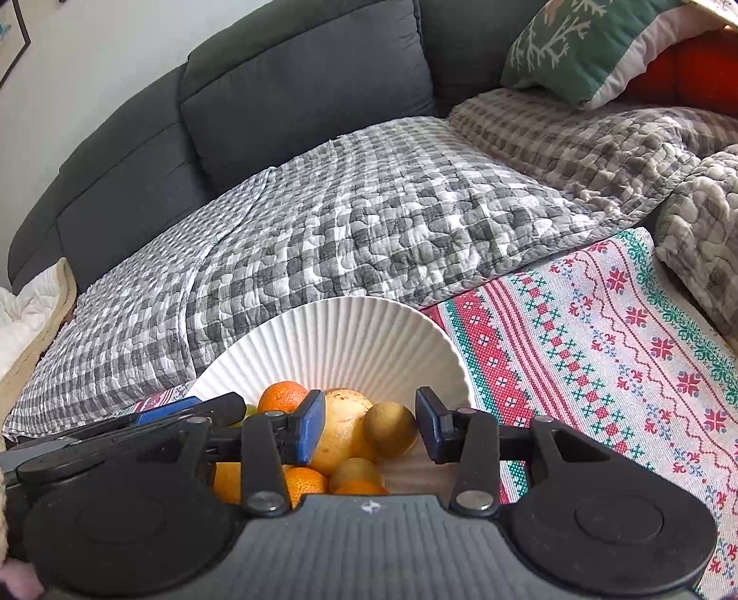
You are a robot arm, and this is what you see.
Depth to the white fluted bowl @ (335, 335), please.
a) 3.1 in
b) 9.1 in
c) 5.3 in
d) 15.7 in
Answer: b
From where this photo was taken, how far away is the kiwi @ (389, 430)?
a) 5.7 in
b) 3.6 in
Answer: a
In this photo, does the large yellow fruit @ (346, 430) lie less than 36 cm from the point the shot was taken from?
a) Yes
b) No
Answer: a
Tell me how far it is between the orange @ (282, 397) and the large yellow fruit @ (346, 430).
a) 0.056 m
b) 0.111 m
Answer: a
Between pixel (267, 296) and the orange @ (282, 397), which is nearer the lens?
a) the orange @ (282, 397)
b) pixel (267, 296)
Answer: a
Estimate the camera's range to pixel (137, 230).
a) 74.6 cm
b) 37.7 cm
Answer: a
